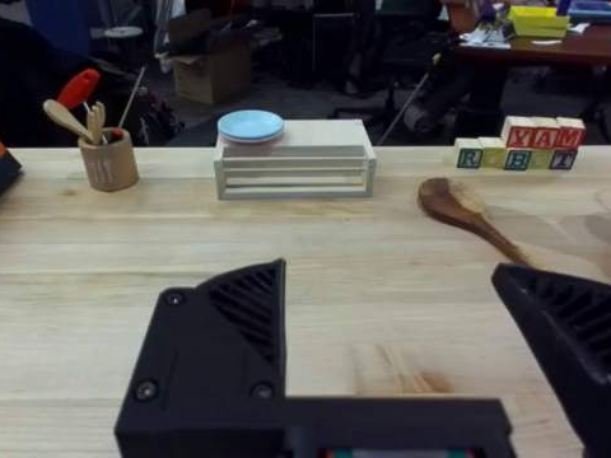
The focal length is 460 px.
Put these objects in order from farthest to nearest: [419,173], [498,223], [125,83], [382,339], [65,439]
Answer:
[125,83] → [419,173] → [498,223] → [382,339] → [65,439]

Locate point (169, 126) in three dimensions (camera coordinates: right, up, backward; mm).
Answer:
(-398, 301, -1350)

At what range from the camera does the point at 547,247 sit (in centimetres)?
48.7

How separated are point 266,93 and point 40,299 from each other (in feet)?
10.59

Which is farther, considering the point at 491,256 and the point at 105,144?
the point at 105,144

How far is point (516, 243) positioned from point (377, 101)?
9.857ft

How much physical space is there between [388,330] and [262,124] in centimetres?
29.6

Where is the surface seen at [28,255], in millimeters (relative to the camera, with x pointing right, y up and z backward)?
(-277, -26, -453)

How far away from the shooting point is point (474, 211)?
0.53 metres

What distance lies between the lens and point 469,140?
629 mm

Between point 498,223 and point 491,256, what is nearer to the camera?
point 491,256

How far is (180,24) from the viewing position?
2.89 m

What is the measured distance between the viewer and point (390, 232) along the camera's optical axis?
0.50 m

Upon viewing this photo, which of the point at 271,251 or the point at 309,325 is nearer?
the point at 309,325

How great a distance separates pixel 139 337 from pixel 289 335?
12.2 centimetres

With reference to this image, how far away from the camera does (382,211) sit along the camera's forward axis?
533 millimetres

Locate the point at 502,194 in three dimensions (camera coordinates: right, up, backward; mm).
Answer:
(239, 42, -574)

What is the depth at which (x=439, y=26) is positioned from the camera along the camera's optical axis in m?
2.34

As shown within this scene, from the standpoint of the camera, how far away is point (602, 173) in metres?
0.62

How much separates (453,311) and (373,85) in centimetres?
250.9

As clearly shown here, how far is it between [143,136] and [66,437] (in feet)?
3.08

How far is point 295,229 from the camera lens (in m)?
0.50

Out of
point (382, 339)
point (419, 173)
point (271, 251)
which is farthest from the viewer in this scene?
point (419, 173)
